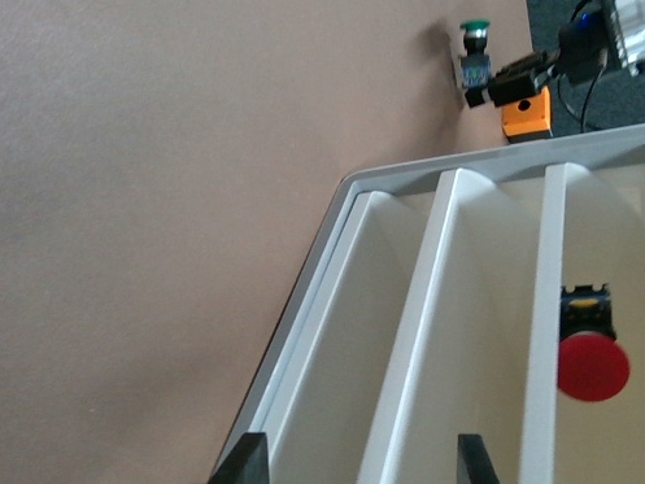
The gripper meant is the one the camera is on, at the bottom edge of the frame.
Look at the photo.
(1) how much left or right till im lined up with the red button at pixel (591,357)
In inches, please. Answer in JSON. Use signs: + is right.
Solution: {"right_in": 4.2}
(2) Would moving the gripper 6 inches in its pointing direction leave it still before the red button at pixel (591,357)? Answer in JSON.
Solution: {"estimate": false}
